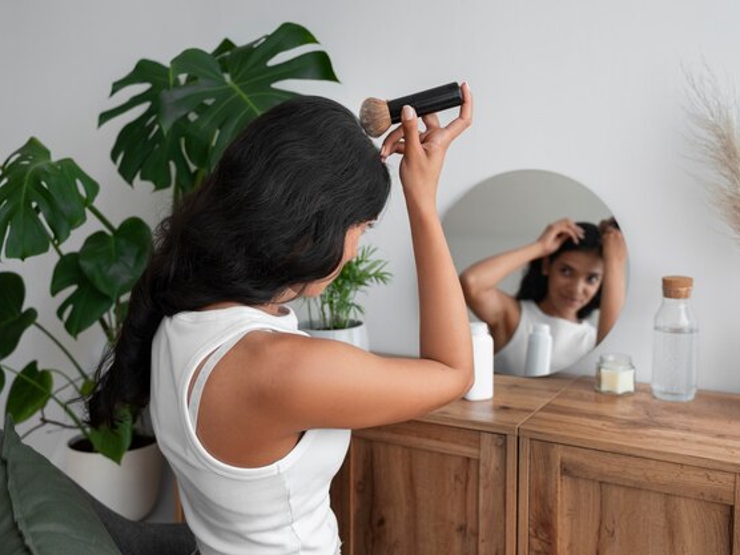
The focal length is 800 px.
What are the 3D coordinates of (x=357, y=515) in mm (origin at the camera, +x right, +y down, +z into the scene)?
(-27, 503, 1679)

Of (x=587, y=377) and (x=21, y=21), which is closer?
(x=587, y=377)

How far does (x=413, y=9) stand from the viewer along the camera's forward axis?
1945 millimetres

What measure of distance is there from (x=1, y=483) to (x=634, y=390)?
1230 mm

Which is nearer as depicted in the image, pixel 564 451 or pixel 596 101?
pixel 564 451

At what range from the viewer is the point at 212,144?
1.97 meters

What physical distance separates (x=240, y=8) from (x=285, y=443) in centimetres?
150

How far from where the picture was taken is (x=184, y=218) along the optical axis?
1.13 m

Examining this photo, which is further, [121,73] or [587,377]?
[121,73]

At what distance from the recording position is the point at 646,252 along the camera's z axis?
1.75 m

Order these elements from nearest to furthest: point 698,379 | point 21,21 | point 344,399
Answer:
point 344,399 < point 698,379 < point 21,21

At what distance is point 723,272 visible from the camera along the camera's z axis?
66.4 inches

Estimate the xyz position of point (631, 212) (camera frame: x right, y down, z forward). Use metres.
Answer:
(0.58, -0.14, 1.76)

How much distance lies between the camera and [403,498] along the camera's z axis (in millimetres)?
1620

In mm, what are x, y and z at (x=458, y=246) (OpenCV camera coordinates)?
(216, -75, 1951)

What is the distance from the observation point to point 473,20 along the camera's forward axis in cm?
187

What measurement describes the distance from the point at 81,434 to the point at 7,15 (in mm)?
1449

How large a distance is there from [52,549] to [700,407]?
121cm

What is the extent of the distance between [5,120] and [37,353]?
0.81 meters

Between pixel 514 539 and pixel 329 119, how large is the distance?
0.88m

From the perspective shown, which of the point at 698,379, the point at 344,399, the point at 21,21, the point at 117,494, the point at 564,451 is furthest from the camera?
the point at 21,21

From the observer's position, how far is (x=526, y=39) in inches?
71.8

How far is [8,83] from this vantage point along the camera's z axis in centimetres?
271
